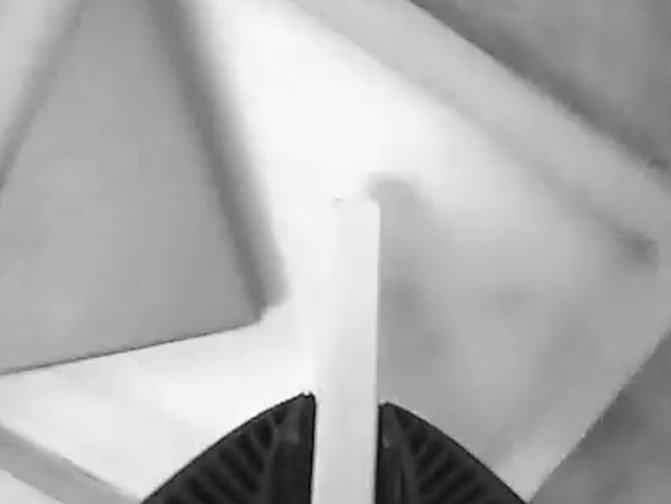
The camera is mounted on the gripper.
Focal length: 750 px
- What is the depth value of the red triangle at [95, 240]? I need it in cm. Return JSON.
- {"answer_cm": 13.5}
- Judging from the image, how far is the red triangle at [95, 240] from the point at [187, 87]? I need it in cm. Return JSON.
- {"answer_cm": 3.1}
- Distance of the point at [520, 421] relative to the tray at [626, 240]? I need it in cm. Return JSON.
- {"answer_cm": 4.0}
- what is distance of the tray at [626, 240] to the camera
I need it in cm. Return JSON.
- {"answer_cm": 13.5}
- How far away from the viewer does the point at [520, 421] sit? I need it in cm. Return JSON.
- {"answer_cm": 14.3}
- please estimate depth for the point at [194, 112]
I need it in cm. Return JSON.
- {"answer_cm": 13.0}
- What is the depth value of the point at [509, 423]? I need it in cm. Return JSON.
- {"answer_cm": 14.6}
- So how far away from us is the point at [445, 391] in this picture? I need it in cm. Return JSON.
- {"answer_cm": 14.7}
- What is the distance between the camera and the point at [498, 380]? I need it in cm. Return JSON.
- {"answer_cm": 14.6}
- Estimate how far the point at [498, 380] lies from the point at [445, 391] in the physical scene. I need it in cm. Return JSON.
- {"answer_cm": 1.1}
